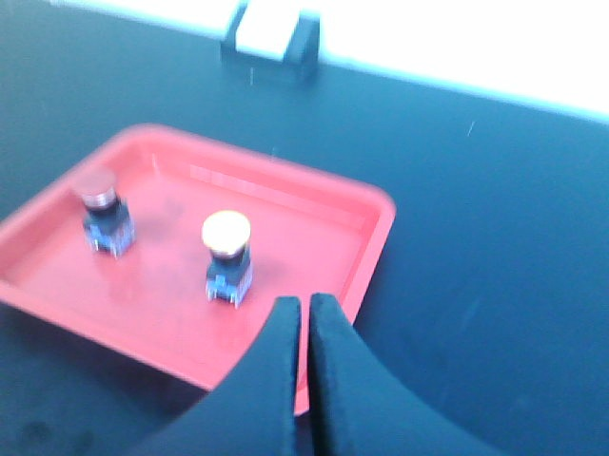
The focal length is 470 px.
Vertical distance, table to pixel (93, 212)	57 millimetres
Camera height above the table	344 millimetres
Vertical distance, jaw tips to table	242 millimetres
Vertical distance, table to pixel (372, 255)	30 millimetres
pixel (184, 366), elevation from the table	32 millimetres
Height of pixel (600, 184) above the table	0 millimetres
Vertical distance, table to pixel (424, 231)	0 millimetres
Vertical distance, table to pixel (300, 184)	26 millimetres
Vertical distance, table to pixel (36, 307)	32 millimetres
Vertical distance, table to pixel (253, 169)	28 millimetres
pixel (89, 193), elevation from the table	79 millimetres
